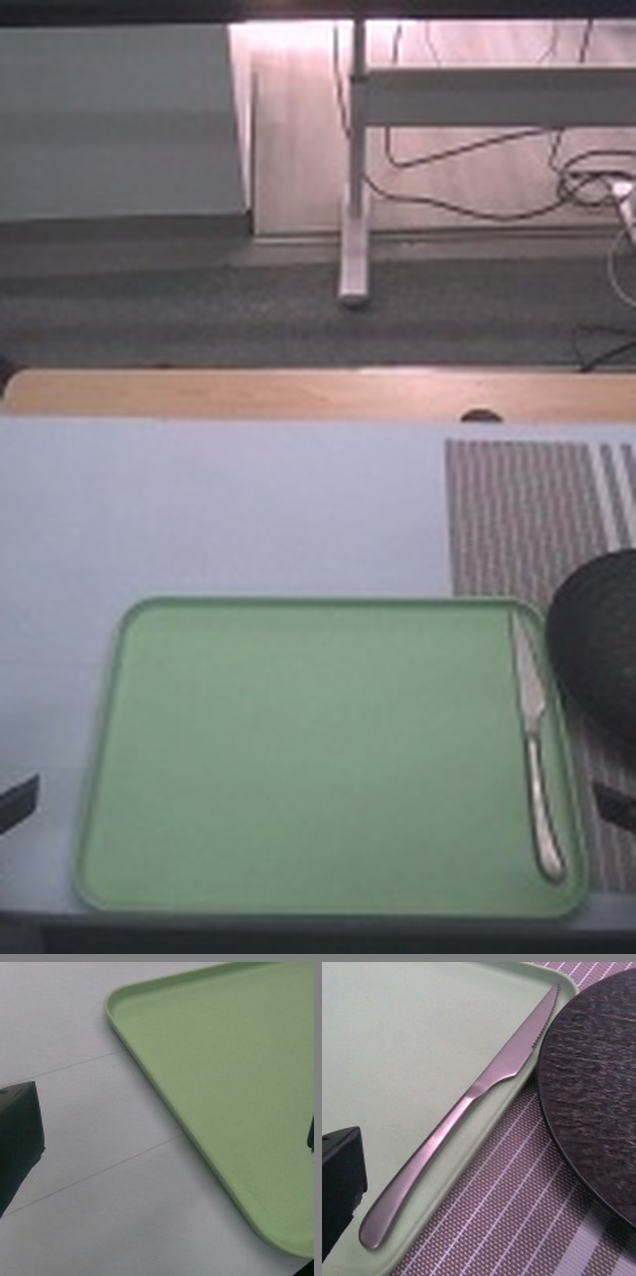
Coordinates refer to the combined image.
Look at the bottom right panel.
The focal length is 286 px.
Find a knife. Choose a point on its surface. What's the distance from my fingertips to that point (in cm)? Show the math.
Where the fingertips would meet: at (501, 1135), depth ≈ 11.2 cm
Knife: at (464, 1105), depth ≈ 19.2 cm
Forward = object depth − fingertip depth = 19.2 − 11.2 = 8.0 cm
Right of the fingertips ≈ -1.9 cm
Down from the fingertips ≈ -1.6 cm
Straight-line distance = √(forward² + right² + down²) = √(8.0² + (-1.9)² + (-1.6)²) = 8.4 cm
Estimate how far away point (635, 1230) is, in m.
0.128
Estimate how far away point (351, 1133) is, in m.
0.085
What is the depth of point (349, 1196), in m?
0.081
